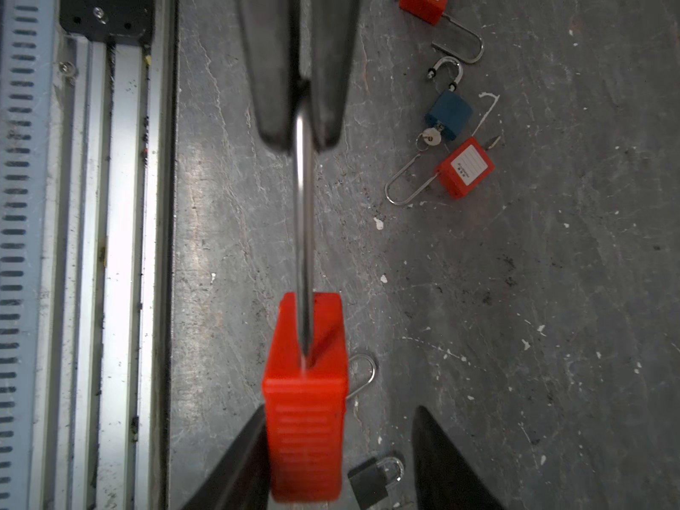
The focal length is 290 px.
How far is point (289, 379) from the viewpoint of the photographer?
0.07 metres

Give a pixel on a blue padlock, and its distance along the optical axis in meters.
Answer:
[448, 112], 0.290 meters

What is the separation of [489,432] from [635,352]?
195 millimetres

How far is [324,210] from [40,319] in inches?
10.02

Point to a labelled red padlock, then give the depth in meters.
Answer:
(466, 168), 0.282 meters

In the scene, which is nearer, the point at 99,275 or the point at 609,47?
the point at 99,275

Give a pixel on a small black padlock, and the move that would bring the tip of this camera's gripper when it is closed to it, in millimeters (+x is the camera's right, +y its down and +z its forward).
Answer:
(374, 478), offset (32, 142, 168)

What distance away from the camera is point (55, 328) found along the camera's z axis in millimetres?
243

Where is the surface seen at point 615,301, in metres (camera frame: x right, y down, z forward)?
(0.312, 0.049, 0.320)

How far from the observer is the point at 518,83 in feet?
1.05

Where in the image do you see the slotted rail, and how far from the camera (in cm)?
(20, 265), 24.2 cm

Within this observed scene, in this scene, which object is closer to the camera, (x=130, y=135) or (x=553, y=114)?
(x=130, y=135)

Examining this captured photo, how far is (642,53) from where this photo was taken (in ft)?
1.14

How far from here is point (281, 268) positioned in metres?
0.27

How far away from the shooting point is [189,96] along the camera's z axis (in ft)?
0.89

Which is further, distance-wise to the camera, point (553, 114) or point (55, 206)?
point (553, 114)

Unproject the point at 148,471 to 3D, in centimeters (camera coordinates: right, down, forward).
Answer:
(-16.4, 17.4, 24.7)

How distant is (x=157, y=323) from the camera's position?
0.26 m

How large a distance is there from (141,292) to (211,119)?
0.533 feet

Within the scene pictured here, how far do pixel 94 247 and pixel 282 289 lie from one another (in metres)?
0.16

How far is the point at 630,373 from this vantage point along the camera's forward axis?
31.7cm
